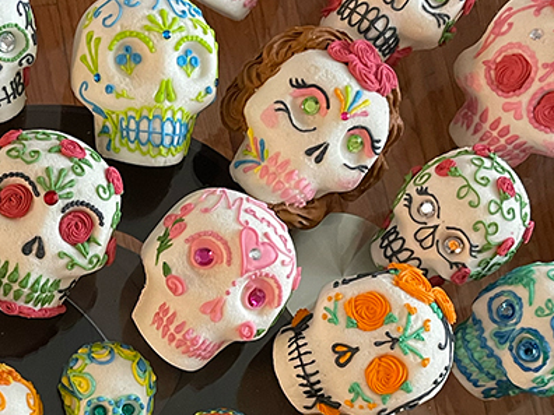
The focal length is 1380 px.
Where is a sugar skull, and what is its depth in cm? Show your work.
Location: (312, 122)
Opposite edges: (281, 218), (339, 34)
Size in pixels = √((339 − 281)² + (218 − 34)²) = 193 px
True size ≈ 11.1 cm
Distance = focal length × true size / size in pixels = 1380 × 11.1 / 193 = 79.4 cm
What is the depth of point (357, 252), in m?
0.873
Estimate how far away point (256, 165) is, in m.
0.821
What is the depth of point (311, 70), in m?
0.785
